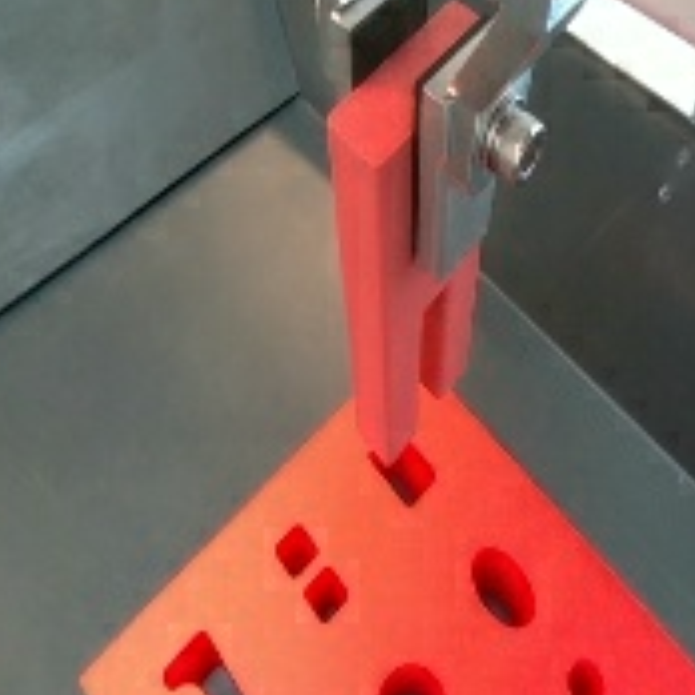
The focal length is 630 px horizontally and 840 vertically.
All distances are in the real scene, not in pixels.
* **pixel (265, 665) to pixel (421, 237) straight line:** 9.1 in.
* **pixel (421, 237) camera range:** 5.4 in.
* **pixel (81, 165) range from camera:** 19.5 in.
